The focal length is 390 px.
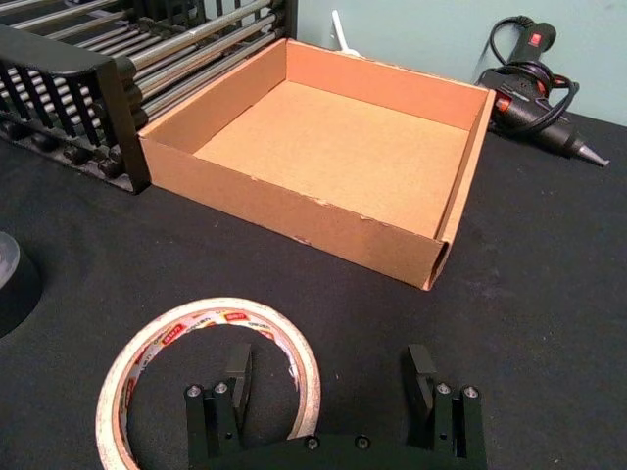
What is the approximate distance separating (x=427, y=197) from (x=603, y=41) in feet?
0.826

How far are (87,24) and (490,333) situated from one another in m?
0.467

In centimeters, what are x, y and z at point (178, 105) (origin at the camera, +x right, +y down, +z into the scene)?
(-9.6, -9.5, 26.9)

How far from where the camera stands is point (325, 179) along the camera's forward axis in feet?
0.929

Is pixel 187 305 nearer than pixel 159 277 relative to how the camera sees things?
Yes

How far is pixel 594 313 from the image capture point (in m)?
0.214

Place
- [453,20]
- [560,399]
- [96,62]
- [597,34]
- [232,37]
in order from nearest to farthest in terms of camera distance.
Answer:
1. [560,399]
2. [96,62]
3. [232,37]
4. [597,34]
5. [453,20]

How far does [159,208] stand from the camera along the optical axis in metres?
0.253

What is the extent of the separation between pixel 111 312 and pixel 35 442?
0.062 meters

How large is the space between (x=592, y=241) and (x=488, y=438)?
16.7 centimetres

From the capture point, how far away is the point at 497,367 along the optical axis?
0.188 meters

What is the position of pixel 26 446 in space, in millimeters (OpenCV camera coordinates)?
(-115, 82, 153)

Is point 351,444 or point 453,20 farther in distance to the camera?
point 453,20

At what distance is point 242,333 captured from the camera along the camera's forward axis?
0.193 m

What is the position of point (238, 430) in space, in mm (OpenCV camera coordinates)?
(-29, 70, 142)

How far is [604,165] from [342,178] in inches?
8.92

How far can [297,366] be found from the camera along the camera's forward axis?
178mm

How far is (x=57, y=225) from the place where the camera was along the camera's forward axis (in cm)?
23.7

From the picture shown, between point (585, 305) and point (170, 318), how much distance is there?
0.226 metres

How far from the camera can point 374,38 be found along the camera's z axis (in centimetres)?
43.9

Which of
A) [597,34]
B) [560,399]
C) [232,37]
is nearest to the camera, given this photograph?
[560,399]

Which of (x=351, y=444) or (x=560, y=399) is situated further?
(x=560, y=399)

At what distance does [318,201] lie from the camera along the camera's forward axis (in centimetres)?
21.1
